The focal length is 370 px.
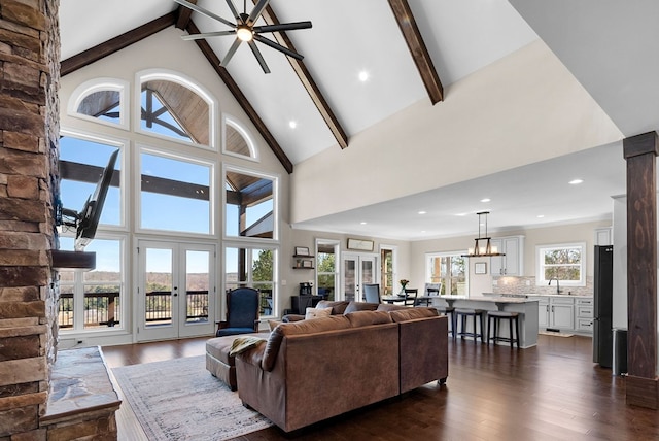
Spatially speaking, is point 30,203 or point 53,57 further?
point 53,57

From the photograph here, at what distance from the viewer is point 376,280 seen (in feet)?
38.4

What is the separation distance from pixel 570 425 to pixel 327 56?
6406mm

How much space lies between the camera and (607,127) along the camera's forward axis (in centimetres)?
396

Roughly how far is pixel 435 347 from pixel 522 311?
11.1 feet

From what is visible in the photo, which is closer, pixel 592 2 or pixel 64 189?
pixel 592 2

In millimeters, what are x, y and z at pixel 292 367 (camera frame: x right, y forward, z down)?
(-296, 3004, 1188)

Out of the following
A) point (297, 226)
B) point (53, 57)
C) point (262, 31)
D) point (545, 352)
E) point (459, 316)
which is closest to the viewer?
point (53, 57)

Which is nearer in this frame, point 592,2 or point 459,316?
point 592,2

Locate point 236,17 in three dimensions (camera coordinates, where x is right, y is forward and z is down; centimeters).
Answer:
(-116, 462, -253)

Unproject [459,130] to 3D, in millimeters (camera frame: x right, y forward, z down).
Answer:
(1925, 5484, -1331)

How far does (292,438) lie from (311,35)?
20.9 ft

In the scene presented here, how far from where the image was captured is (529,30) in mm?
4645

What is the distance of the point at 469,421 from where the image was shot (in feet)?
11.0

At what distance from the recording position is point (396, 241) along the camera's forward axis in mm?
12477

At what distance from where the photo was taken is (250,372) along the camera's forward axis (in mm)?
3477

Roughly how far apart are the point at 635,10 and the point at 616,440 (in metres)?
3.15

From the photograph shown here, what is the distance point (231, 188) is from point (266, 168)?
1026 millimetres

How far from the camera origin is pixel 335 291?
35.2ft

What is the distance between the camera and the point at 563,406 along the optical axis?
3732 millimetres

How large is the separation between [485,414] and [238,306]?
4016 millimetres

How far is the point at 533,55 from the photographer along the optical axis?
15.1 ft

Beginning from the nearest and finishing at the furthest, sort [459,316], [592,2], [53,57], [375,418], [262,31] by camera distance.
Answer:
[592,2] → [53,57] → [375,418] → [262,31] → [459,316]
